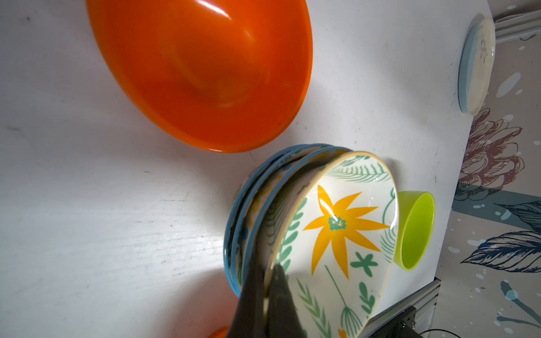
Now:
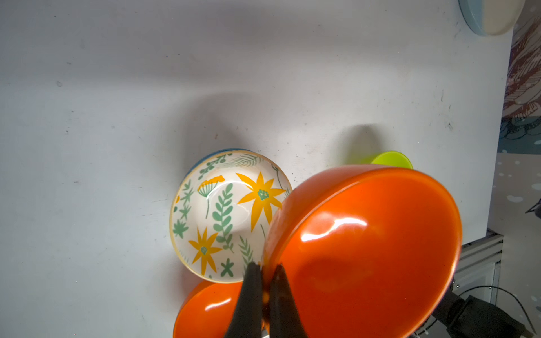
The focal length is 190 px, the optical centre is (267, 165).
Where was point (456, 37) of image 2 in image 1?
[451, 105]
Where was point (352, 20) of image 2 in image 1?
[407, 54]
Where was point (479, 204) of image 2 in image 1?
[435, 251]
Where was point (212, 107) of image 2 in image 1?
hidden
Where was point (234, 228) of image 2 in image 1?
[291, 266]
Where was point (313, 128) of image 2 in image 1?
[360, 150]
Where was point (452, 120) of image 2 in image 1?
[437, 174]
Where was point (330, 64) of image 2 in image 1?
[385, 88]
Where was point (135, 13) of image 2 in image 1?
out of view
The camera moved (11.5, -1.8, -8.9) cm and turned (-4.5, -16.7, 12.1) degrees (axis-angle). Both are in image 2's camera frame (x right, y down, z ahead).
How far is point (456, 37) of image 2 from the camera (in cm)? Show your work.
In image 1: (451, 105)
Lens distortion: small, but non-square pixels can throw off triangulation
Depth by eye ≈ 37.7 cm
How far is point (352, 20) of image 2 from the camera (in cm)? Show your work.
In image 1: (407, 54)
Lens distortion: small, but non-square pixels can throw off triangulation
Depth by eye ≈ 30.0 cm
